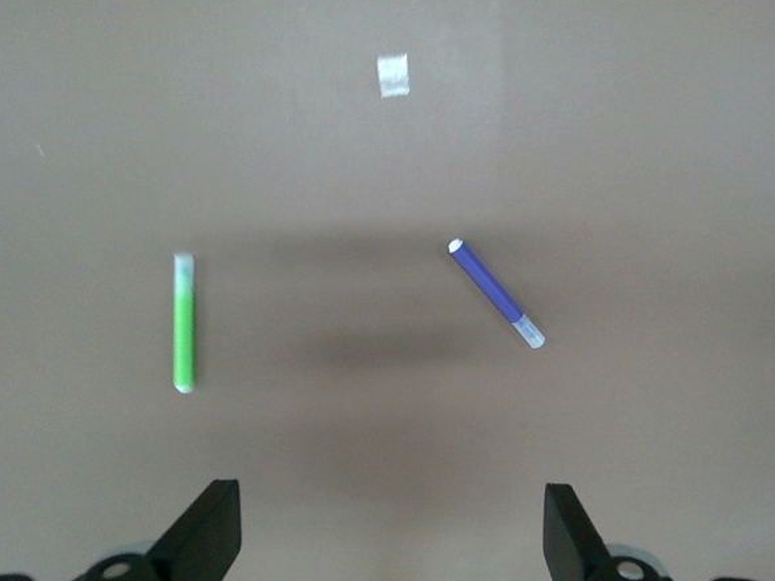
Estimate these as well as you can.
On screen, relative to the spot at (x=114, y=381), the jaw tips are lower.
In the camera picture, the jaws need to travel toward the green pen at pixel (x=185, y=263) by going up.
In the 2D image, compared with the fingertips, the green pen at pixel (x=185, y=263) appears higher.
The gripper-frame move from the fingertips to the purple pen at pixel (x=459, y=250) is 0.039 metres to the right, 0.080 metres up and 0.311 metres forward.
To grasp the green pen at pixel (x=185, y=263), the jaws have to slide left.
